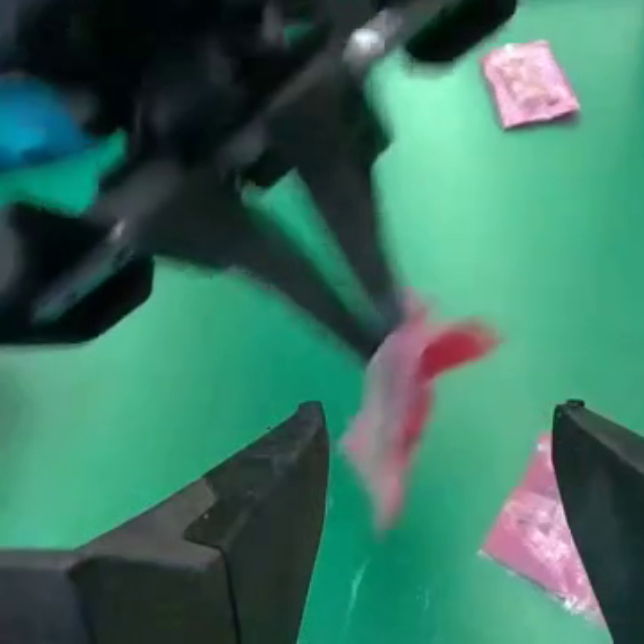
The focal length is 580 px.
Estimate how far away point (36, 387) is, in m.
0.31
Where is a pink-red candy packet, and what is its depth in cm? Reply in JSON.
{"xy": [426, 349], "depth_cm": 15.8}
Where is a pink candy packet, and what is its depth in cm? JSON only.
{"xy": [533, 95], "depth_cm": 41.3}
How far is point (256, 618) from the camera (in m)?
0.07
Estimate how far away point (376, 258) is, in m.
0.15
